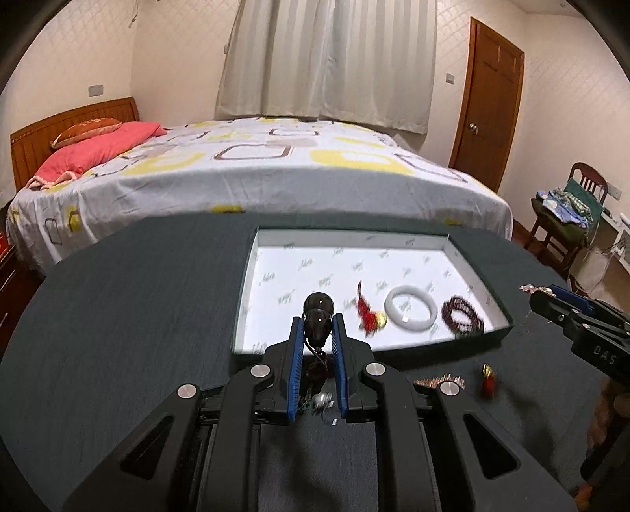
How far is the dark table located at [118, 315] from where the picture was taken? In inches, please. 8.9
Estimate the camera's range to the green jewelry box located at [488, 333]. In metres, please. 0.214
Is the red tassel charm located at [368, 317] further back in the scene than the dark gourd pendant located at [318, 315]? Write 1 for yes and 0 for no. 1
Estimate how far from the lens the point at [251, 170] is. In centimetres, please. 49.1
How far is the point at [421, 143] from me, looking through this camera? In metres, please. 1.772
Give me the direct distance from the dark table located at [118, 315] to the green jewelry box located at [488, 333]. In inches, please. 17.7
